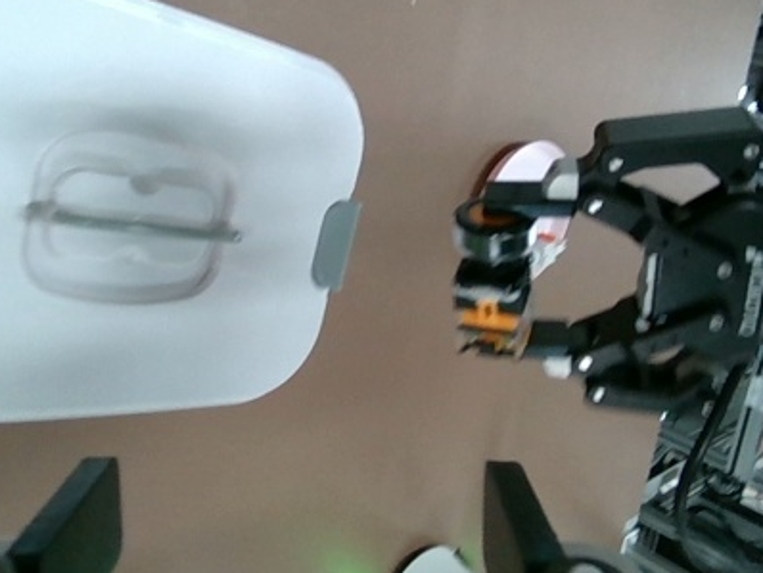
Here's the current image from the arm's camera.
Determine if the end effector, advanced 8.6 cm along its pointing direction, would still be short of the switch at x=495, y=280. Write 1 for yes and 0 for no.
1
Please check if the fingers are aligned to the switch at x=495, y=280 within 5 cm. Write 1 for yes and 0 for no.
0
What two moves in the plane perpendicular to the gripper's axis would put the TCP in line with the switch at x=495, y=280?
7.6 cm to the right, 2.5 cm up
